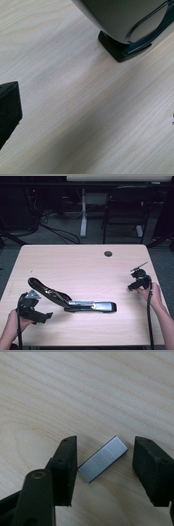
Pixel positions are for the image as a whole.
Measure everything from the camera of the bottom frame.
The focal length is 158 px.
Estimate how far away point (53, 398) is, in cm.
11.7
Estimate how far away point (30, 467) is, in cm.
11.3
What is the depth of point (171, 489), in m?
0.070
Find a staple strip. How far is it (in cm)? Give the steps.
Location: (102, 459)
Edge pixels: (82, 476), (122, 442)
Apparent size = √((122 − 82)² + (476 − 442)²) = 52 px
Physical size ≈ 3.4 cm
Depth = focal length × physical size / apparent size = 158 × 3.4 / 52 = 10.3 cm
